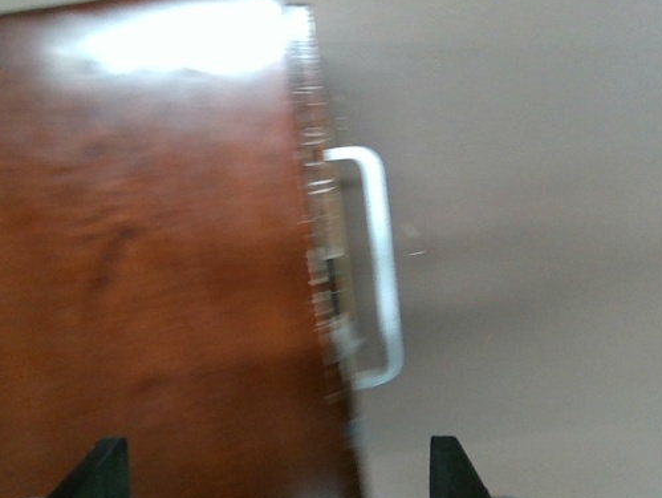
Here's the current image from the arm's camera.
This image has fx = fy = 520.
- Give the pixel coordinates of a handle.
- 378,260
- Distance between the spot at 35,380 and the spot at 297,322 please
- Approximately 16 centimetres.
